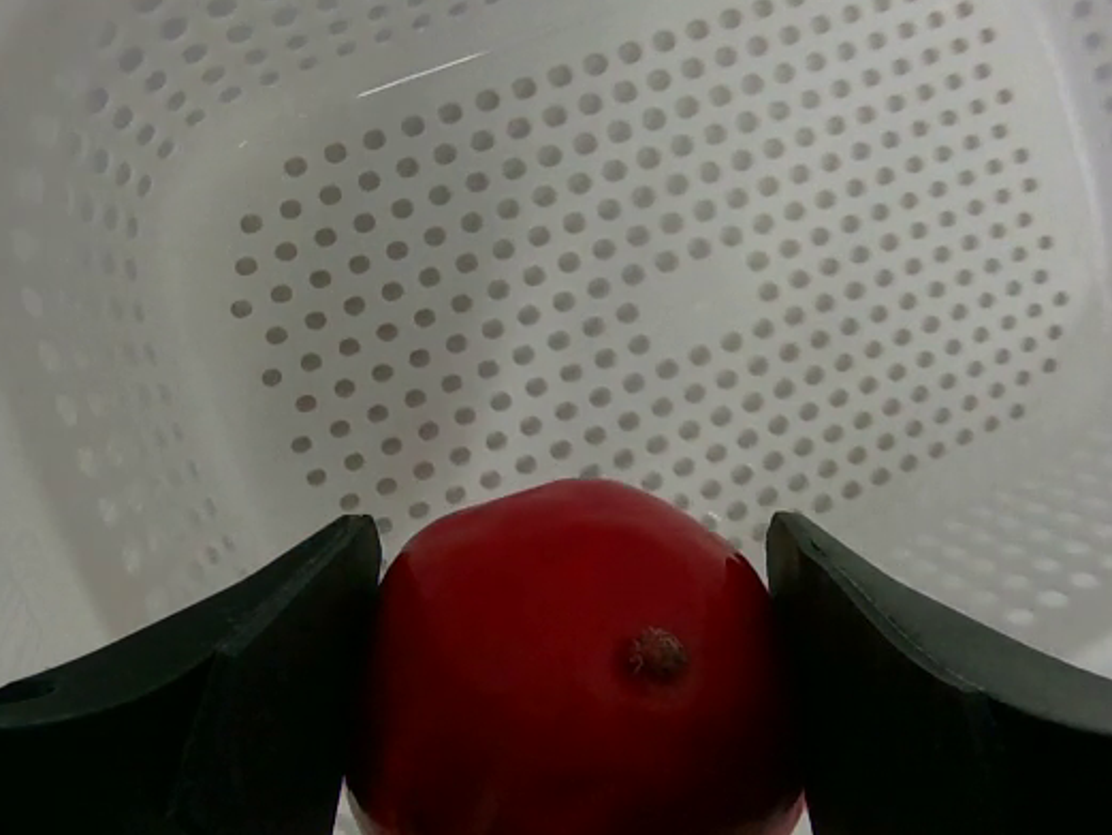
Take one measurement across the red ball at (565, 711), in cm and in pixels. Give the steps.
True size ≈ 6.2 cm
Edge pixels: (363, 711), (790, 711)
Size in pixels = 790 - 363 = 427 px
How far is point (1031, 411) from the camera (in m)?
0.299
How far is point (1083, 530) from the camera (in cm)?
25.4
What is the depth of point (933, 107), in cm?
27.9
